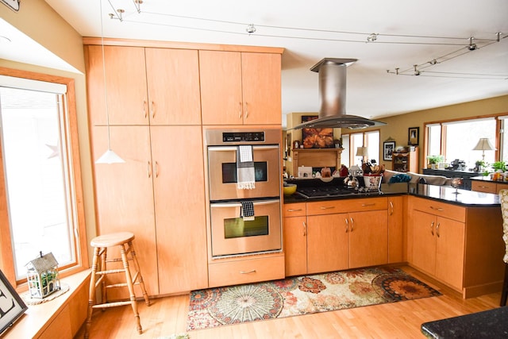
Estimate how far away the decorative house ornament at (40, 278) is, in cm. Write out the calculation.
Edges: (40, 251), (40, 299)
Real span ≈ 33.6 cm
Span in pixels = 299 − 251 = 48 px
Focal length ≈ 240 px
Distance from the camera = focal length × real span ÷ span in pixels = 240 × 33.6 ÷ 48 = 168.0 cm
